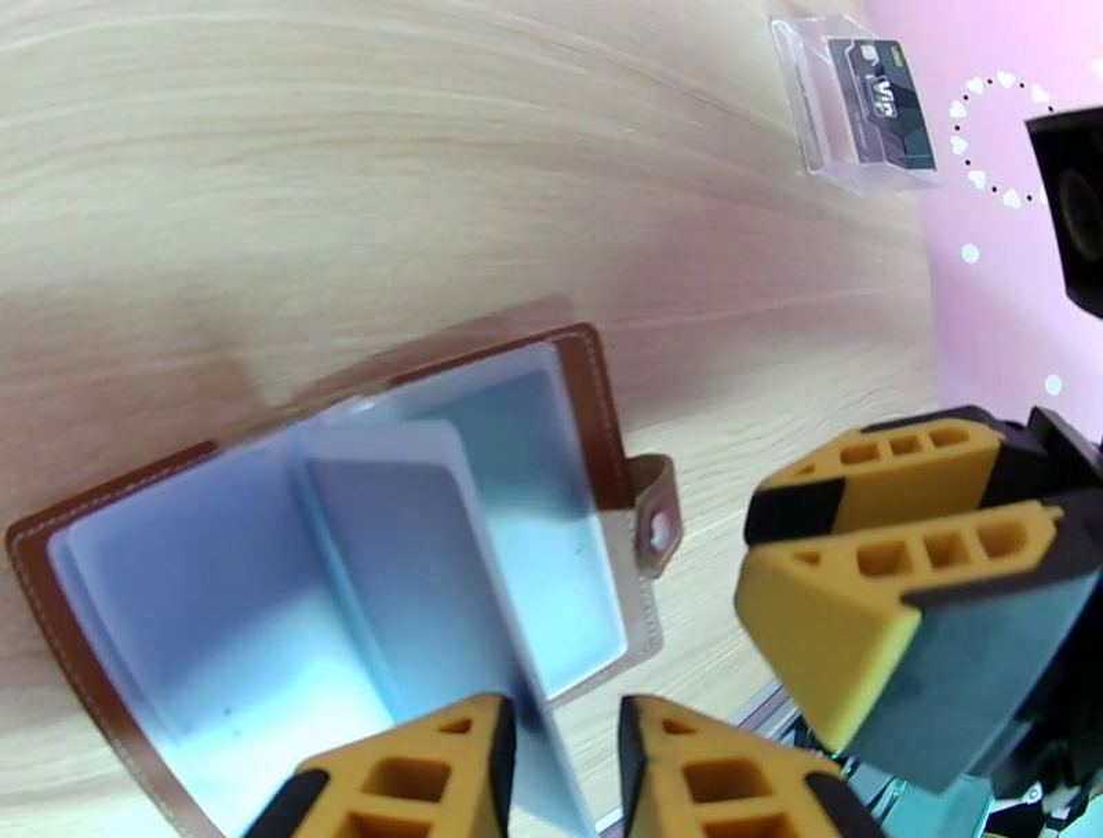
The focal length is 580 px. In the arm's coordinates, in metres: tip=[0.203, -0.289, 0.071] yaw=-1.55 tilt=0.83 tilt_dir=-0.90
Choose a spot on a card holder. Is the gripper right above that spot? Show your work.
Card holder: at (396, 528)
Where the gripper would land: (566, 710)
Gap right in the image ≈ -0.018 m
Gap up in the image ≈ 0.031 m
Image right, in the arm's axes = (cos(yaw), sin(yaw)) = (cos(-1.55), sin(-1.55)) = (0.021, -1.000)
Image up, in the arm's axes = (-sin(yaw), cos(yaw)) = (1.000, 0.021)
Move = gap right * image right + gap up * image up = -0.018 * (0.021, -1.000) + 0.031 * (1.000, 0.021) = (0.031, 0.019) m
Target = tip + move = (0.203, -0.289) + (0.031, 0.019) = (0.234, -0.270) m
Distance to move = sqrt(0.031^2 + 0.019^2) = 0.036 m
Lined up (within 0.02 m)? 0.036 >= 0.02, so no
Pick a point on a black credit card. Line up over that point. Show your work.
Black credit card: at (874, 76)
Where the gripper would land: (566, 710)
Gap right in the image ≈ 0.267 m
Gap up in the image ≈ 0.271 m
Image right, in the arm's axes = (cos(yaw), sin(yaw)) = (cos(-1.55), sin(-1.55)) = (0.021, -1.000)
Image up, in the arm's axes = (-sin(yaw), cos(yaw)) = (1.000, 0.021)
Move = gap right * image right + gap up * image up = 0.267 * (0.021, -1.000) + 0.271 * (1.000, 0.021) = (0.277, -0.261) m
Target = tip + move = (0.203, -0.289) + (0.277, -0.261) = (0.480, -0.550) m
Distance to move = sqrt(0.277^2 + (-0.261)^2) = 0.381 m
Lined up before the move (within 0.02 m)? 0.381 >= 0.02, so no
